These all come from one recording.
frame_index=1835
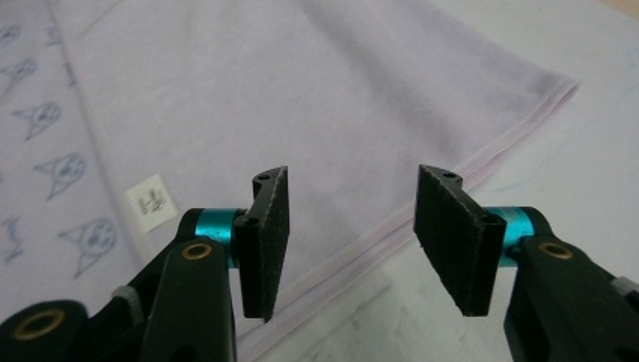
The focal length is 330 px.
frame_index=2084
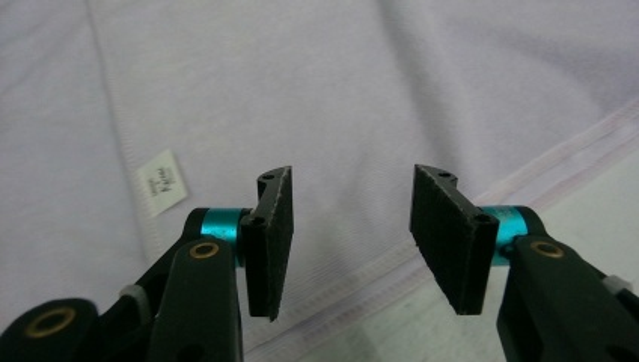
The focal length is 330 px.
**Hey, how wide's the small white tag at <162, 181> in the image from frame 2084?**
1.7 cm

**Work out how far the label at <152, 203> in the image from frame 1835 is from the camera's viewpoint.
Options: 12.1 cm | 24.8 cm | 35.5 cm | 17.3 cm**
17.3 cm

